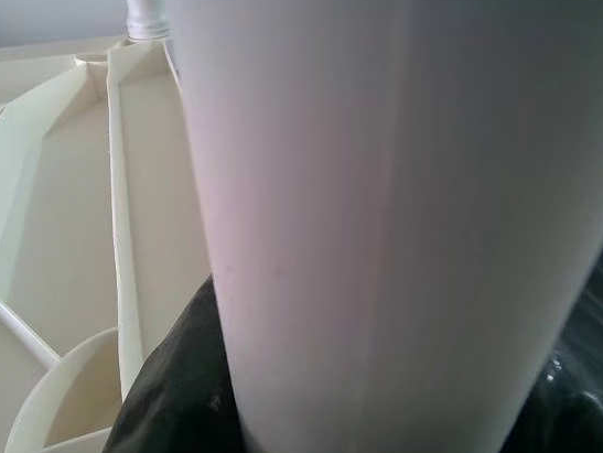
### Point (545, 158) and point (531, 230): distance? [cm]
0.9 cm

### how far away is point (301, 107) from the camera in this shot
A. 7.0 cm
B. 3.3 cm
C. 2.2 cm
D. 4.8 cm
D. 4.8 cm

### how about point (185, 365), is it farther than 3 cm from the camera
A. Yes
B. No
A. Yes

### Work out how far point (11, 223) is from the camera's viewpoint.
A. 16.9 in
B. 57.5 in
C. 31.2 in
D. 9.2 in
D. 9.2 in

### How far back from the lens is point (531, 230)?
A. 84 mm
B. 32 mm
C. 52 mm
C. 52 mm

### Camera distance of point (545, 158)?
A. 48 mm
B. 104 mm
A. 48 mm

